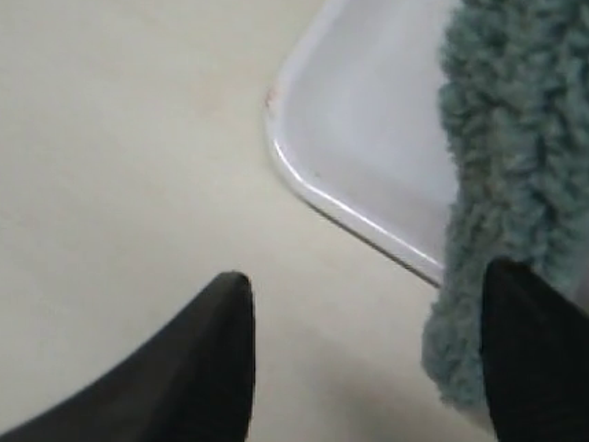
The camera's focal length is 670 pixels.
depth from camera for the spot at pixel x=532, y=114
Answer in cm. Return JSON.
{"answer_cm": 10.6}

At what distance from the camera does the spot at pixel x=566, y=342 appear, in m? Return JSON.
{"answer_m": 0.086}

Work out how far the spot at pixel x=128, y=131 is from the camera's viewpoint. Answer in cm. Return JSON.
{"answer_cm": 23.0}

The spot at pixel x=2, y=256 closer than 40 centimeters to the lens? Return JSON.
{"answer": true}

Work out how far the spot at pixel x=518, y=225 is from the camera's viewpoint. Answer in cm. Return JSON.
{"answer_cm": 11.8}

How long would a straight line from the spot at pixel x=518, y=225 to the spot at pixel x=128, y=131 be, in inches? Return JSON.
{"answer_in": 5.9}

